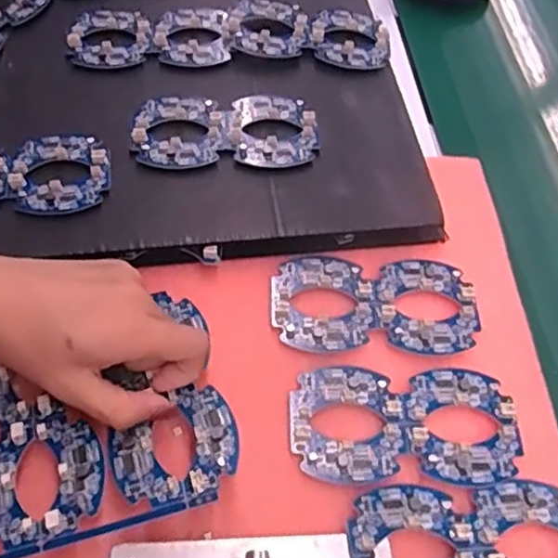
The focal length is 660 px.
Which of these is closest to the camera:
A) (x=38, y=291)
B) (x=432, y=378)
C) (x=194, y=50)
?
(x=38, y=291)

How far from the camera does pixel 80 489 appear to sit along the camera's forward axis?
33.1 cm

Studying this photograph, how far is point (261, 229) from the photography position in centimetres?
41.6

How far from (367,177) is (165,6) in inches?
8.93

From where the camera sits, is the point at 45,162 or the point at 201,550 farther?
the point at 45,162

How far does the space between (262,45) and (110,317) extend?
0.270 meters

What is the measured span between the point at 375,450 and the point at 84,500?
0.156 meters

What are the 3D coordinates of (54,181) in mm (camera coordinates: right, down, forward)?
(-144, -62, 413)

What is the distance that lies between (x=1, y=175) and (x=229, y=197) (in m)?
0.148

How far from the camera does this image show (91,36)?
0.492 m

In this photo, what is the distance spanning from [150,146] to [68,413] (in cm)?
18.4

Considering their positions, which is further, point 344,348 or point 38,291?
point 344,348

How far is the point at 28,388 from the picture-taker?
373 mm

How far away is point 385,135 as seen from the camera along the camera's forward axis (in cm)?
47.3

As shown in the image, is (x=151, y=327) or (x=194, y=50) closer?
(x=151, y=327)

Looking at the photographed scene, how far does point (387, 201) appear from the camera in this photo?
441mm

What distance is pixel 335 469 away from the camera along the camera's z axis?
366 mm

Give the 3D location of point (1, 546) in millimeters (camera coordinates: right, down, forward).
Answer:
(-132, 127, 314)

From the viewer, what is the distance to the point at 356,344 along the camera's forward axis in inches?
15.94

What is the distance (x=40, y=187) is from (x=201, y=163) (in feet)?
0.347

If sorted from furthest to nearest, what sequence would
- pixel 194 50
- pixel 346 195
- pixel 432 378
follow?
1. pixel 194 50
2. pixel 346 195
3. pixel 432 378

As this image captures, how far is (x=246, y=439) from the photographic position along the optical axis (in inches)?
14.72

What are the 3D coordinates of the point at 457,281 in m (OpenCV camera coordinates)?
(0.115, 0.001, 0.429)
